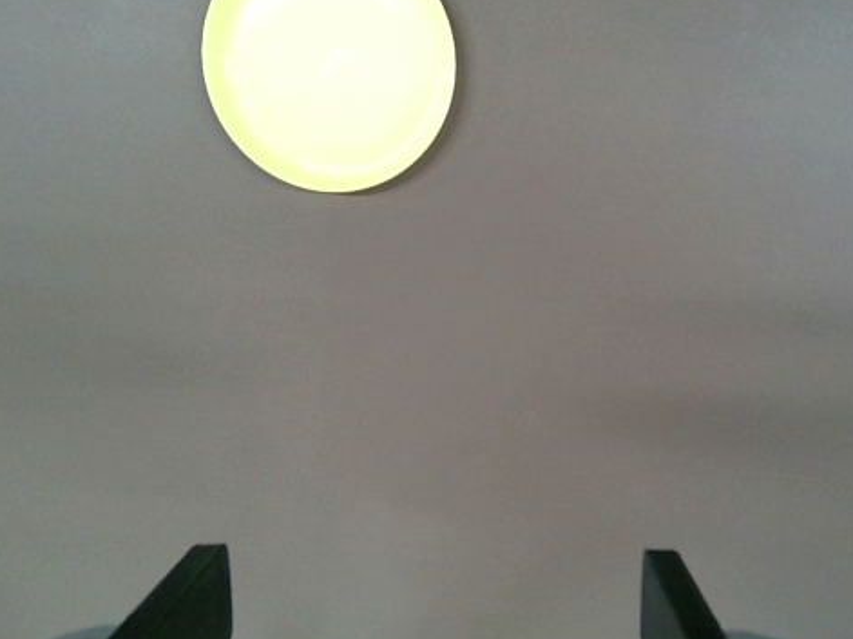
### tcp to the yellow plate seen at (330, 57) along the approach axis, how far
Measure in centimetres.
38.3 cm

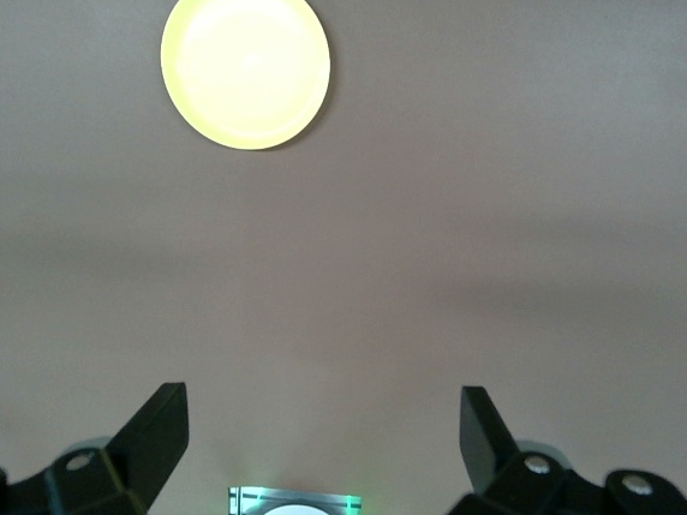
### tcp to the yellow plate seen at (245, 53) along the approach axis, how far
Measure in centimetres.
37.9 cm

